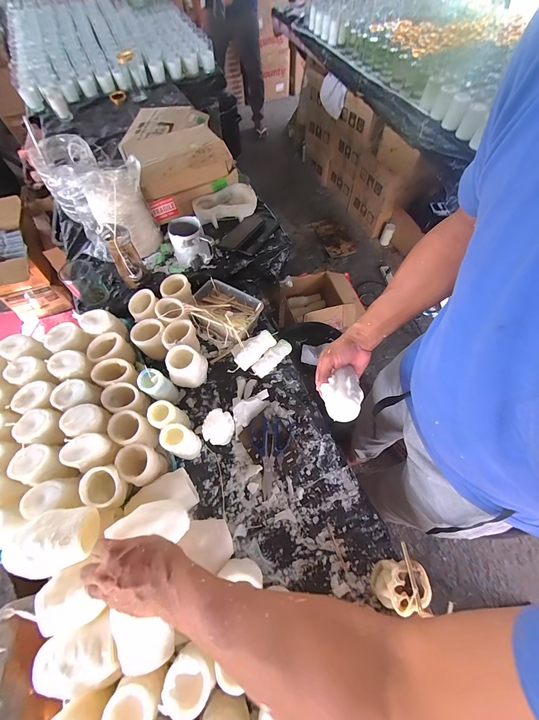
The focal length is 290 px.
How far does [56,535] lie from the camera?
1.398ft

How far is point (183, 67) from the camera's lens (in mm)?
1316

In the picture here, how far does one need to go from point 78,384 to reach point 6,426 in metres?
0.135

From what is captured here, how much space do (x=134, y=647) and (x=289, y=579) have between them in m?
0.248

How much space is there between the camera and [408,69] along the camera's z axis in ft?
4.111

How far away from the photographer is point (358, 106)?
1.576 m

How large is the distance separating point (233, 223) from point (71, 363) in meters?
0.568

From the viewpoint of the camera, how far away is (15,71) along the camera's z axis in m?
1.115

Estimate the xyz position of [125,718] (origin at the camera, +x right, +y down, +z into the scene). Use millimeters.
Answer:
(-180, 449, 358)

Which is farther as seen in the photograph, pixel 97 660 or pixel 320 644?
pixel 97 660

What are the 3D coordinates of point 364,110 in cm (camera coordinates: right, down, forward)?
(51.6, -134.9, 154.6)

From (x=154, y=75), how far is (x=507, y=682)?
74.67 inches

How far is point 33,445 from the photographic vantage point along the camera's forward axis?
1.669 ft

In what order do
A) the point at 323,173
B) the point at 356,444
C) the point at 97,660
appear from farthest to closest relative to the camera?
the point at 323,173
the point at 356,444
the point at 97,660

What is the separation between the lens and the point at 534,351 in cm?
20.1

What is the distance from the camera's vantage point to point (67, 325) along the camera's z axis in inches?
24.44

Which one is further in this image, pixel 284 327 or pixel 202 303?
pixel 284 327

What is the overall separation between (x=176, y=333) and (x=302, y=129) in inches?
89.75

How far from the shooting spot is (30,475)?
1.624 ft

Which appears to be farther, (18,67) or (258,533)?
(18,67)

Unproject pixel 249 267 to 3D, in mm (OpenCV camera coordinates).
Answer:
(-56, -265, 816)

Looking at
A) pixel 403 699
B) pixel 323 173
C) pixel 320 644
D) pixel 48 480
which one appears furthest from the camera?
pixel 323 173

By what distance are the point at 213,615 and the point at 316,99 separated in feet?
8.103
